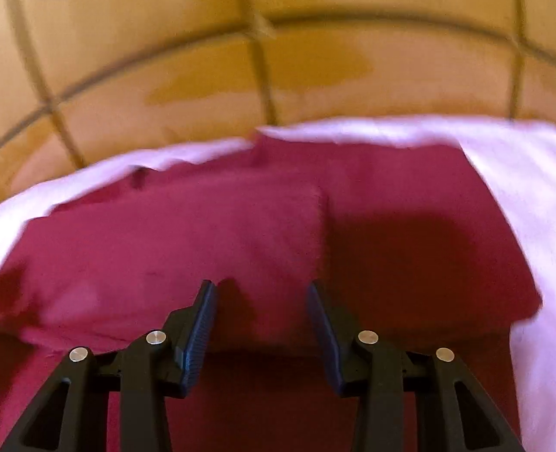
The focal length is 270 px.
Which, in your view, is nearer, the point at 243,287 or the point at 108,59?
the point at 243,287

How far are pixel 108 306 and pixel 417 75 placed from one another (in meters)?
0.409

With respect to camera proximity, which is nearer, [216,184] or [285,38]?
[216,184]

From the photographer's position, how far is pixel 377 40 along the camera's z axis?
24.7cm

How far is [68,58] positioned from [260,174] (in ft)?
1.251

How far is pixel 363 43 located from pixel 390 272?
0.282m

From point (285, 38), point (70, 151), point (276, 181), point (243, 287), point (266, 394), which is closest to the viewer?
point (266, 394)

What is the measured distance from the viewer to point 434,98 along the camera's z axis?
0.956 ft

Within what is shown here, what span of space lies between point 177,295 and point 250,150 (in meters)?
0.148

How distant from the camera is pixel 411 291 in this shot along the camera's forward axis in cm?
11.8

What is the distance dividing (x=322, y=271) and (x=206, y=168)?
14.8 cm

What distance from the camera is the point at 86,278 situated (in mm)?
143

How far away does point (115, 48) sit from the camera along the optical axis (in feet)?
0.811

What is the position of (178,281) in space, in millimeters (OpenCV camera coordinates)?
(-54, 31, 133)

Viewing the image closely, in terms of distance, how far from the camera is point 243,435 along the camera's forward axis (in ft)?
0.291

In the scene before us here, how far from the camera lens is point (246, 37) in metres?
0.257

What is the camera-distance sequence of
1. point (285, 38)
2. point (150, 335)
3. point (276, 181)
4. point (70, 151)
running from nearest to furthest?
point (150, 335) → point (276, 181) → point (285, 38) → point (70, 151)

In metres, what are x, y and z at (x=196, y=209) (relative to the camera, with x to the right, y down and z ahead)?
(-0.053, -0.011, 0.167)

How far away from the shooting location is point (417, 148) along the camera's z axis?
7.46 inches

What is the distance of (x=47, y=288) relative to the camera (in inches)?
5.55

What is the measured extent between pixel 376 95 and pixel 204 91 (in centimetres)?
23.4

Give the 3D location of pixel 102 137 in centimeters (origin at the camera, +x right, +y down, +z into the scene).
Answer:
(-30.0, -14.9, 35.7)

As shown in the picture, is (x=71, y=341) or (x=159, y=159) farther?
(x=159, y=159)
